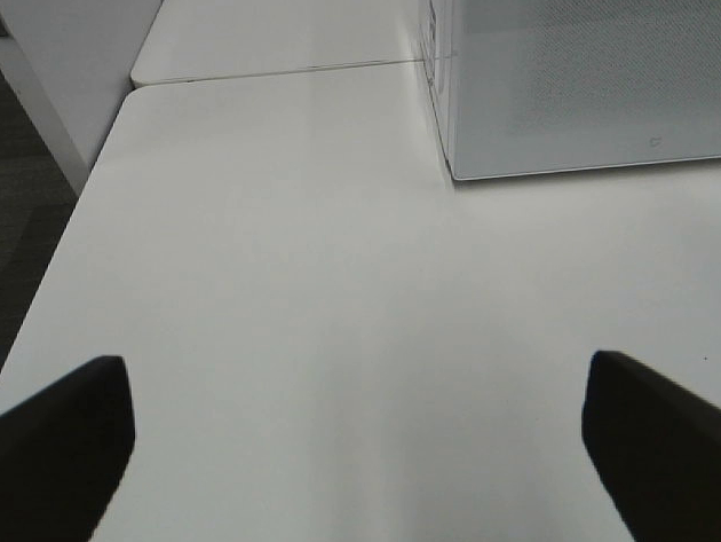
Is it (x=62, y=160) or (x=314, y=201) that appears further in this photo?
(x=62, y=160)

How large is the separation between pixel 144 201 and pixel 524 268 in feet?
1.190

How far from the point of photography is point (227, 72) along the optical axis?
70.0 cm

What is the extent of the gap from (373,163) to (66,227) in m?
0.299

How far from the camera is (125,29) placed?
0.708 m

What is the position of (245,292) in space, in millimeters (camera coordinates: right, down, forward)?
(-95, 18, 466)

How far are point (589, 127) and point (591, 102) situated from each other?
0.026m

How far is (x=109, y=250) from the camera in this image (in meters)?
0.513

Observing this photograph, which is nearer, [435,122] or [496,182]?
[496,182]

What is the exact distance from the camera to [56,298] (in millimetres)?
480

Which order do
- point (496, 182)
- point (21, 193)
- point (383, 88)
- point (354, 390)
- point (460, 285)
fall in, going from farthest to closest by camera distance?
point (21, 193) > point (383, 88) > point (496, 182) > point (460, 285) > point (354, 390)

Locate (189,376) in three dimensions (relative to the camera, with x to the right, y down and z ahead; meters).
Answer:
(-0.125, 0.077, 0.418)

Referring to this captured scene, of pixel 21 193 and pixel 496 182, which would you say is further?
pixel 21 193

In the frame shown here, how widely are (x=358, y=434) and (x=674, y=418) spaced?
11.89 inches

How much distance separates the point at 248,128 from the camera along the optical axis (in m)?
0.618

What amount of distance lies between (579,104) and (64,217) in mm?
1409

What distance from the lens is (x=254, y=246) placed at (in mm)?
499

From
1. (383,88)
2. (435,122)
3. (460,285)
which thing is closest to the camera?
(460,285)

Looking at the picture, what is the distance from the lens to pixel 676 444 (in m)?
0.093

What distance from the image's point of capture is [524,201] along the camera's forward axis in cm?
50.7

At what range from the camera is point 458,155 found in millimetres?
494

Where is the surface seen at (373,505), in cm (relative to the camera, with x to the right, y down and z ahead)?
(0.8, 14.1, 34.9)

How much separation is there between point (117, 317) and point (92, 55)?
0.338 meters
